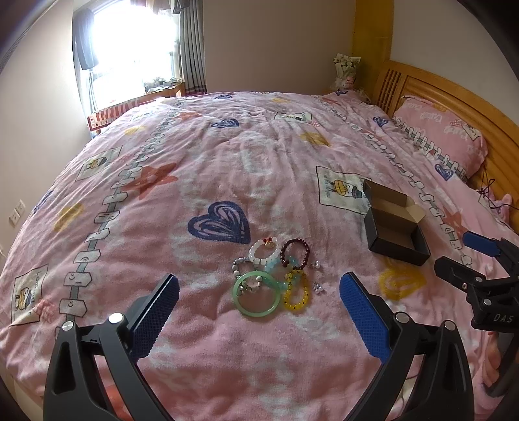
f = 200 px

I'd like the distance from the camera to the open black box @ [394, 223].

39.3 centimetres.

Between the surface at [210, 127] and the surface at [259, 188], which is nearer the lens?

The surface at [259, 188].

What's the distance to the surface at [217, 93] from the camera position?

118.4 centimetres.

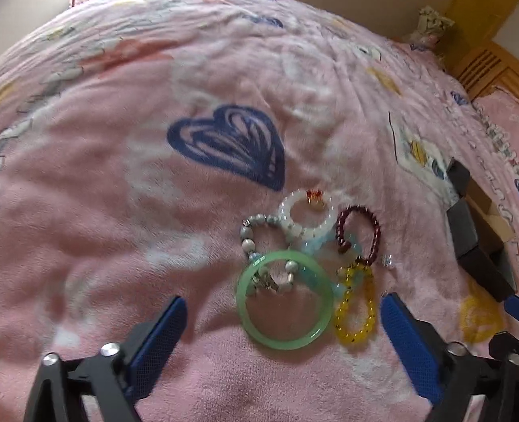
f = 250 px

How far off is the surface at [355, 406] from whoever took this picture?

13.0 centimetres.

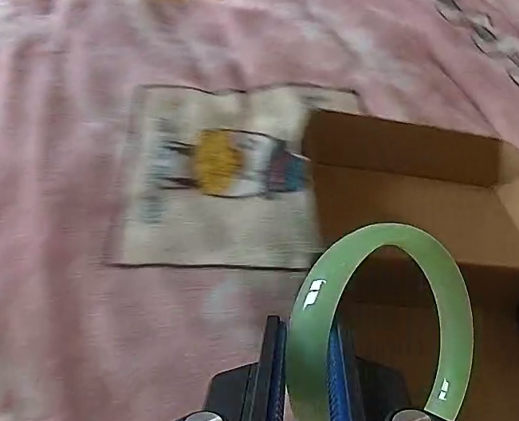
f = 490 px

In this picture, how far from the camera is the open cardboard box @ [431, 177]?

34.4 centimetres.

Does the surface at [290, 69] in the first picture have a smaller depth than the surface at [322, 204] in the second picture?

No.

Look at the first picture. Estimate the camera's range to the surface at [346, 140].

69.8 centimetres.

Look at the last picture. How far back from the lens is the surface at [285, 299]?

27.9 centimetres.

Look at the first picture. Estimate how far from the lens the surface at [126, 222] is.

37.8 centimetres.

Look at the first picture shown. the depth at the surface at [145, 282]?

29.7 centimetres.

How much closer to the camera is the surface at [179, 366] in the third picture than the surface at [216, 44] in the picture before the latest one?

12.8 centimetres.

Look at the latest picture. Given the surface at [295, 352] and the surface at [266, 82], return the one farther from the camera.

The surface at [266, 82].

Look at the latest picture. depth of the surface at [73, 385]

23.8 centimetres.

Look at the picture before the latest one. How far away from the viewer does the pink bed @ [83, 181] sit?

17.7 centimetres.

